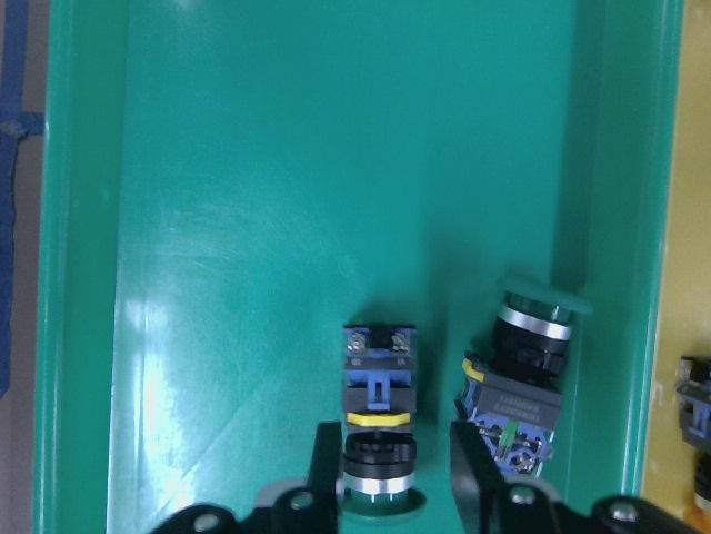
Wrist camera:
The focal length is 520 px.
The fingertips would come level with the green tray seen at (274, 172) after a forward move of eight centimetres.
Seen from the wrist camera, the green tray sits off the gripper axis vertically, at nine centimetres up.
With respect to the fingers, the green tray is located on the left.
